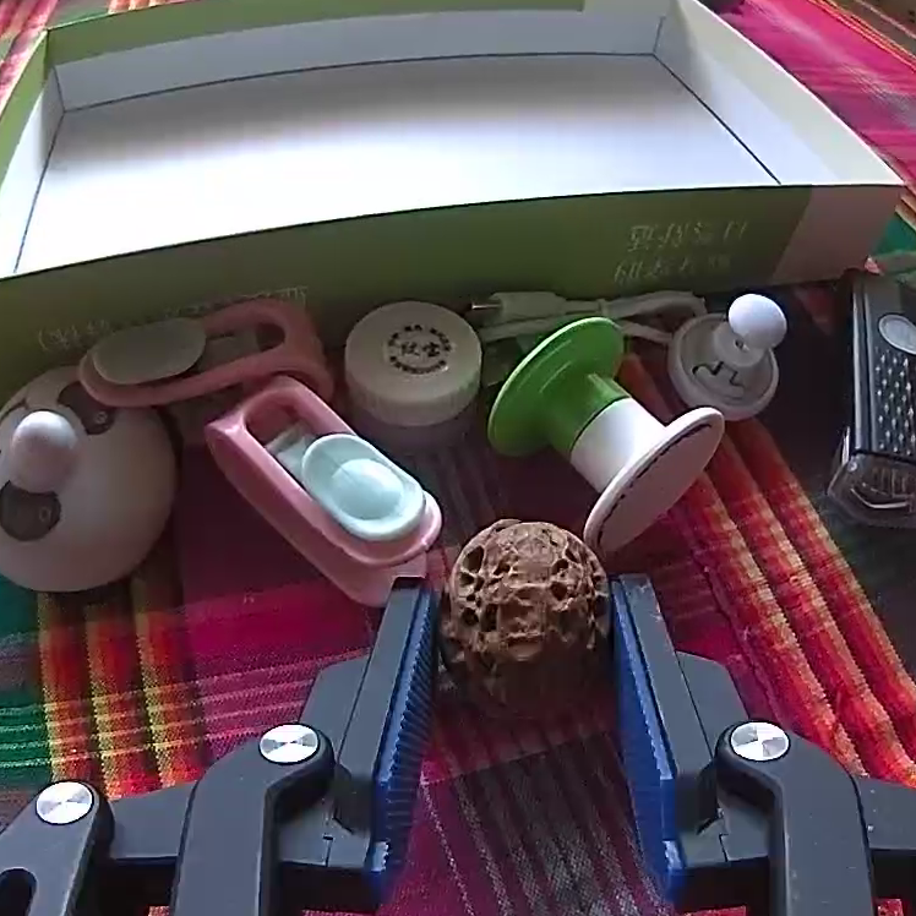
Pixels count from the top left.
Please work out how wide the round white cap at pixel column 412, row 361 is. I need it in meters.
0.026 metres
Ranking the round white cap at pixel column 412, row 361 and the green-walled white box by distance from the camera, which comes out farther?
The green-walled white box
